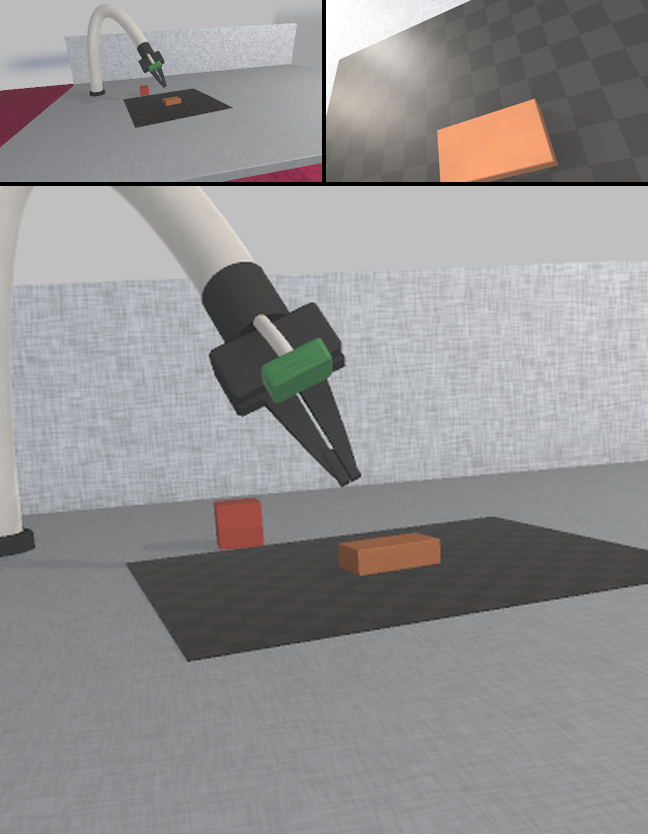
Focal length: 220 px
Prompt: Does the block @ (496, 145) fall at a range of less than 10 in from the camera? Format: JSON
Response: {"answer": true}

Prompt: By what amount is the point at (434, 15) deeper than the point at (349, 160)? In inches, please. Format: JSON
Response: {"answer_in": 1.7}

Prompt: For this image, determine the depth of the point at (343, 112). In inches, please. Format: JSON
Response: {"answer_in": 10.3}

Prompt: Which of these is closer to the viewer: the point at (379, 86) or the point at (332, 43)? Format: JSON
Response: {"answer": "point at (379, 86)"}

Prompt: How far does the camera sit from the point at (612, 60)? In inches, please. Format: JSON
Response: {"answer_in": 6.4}

